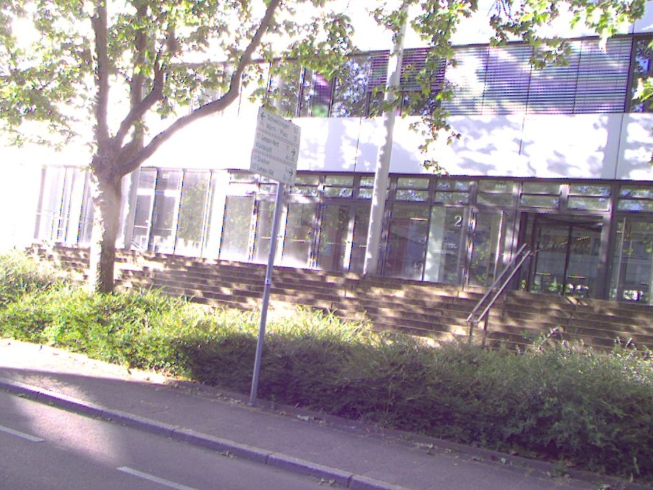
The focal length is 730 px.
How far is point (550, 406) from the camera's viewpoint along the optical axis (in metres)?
7.79

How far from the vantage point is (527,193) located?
23.7 metres

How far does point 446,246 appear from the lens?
23.2 metres

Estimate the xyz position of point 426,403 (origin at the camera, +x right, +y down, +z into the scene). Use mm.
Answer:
(1128, 1757, 8443)

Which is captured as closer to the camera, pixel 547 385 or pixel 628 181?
pixel 547 385

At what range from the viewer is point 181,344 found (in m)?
10.1

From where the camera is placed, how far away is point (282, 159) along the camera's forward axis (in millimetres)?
9137

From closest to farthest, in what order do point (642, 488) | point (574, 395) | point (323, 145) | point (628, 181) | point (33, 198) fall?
point (642, 488) → point (574, 395) → point (628, 181) → point (323, 145) → point (33, 198)

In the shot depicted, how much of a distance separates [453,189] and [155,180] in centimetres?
1590

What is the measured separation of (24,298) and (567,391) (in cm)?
915

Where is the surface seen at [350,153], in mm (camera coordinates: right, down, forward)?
(706, -2787, 23534)

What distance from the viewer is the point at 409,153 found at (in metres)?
22.7

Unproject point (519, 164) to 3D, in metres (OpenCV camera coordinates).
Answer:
(5.34, -2.13, 21.21)

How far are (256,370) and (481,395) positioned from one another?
276 cm

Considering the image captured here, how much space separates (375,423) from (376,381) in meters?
0.49

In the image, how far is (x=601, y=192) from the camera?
2488 centimetres

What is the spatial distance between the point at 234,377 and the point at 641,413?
15.7ft

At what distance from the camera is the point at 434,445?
8.19 meters

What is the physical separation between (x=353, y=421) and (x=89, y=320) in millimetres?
4504

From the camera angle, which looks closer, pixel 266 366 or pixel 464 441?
pixel 464 441

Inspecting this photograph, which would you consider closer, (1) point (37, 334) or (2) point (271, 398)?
(2) point (271, 398)

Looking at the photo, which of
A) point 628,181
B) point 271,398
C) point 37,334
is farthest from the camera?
point 628,181

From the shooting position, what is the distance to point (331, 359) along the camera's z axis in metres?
9.70
